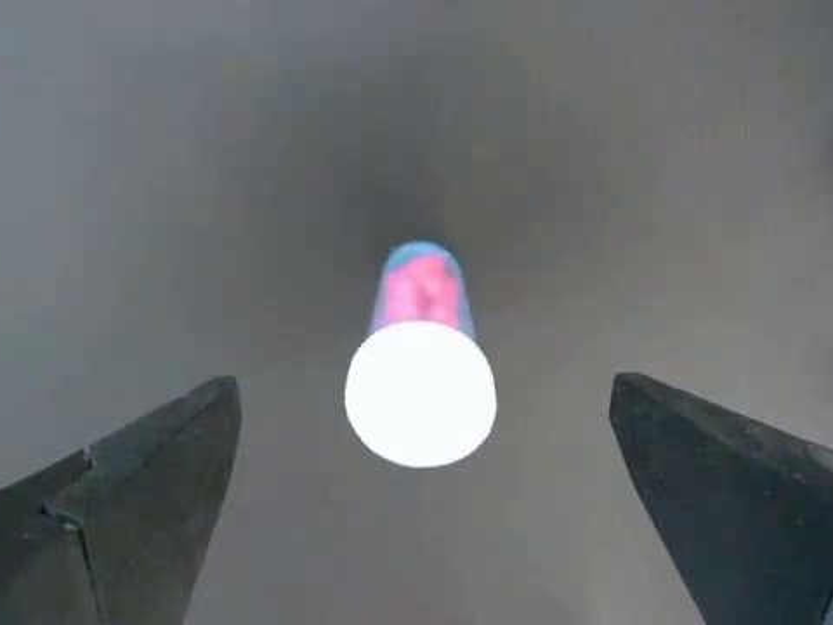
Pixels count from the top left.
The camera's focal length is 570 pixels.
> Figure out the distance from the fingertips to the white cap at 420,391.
1.2 cm
